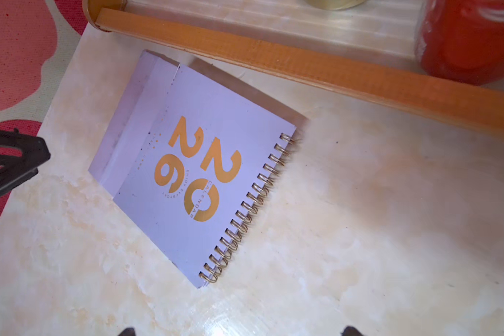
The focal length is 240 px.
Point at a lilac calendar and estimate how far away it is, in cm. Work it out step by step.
Location: (200, 174)
Endpoints: (146, 234), (224, 86)
Size in the image = √((224 − 146)² + (234 − 86)²) = 167 px
Real size ≈ 14.9 cm
Distance = focal length × real size ÷ size in the image = 240 × 14.9 ÷ 167 = 21.4 cm
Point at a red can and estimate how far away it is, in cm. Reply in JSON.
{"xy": [491, 30], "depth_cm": 11.2}
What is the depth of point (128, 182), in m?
0.258
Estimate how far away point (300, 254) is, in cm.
19.1
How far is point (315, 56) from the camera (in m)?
0.180
